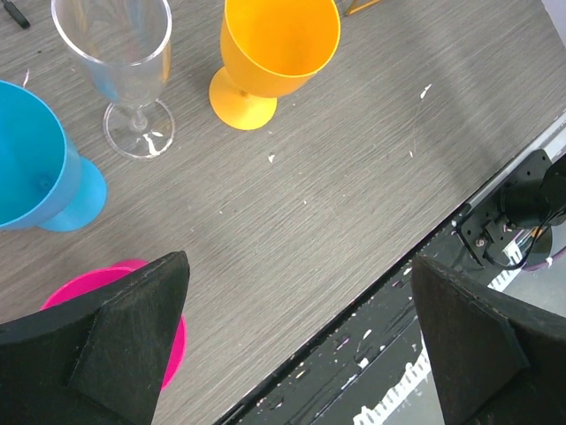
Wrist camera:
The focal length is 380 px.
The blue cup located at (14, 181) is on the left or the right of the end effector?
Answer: left
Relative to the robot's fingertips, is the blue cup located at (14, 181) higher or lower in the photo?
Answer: higher
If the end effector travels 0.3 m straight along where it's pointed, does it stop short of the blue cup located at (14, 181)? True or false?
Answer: false
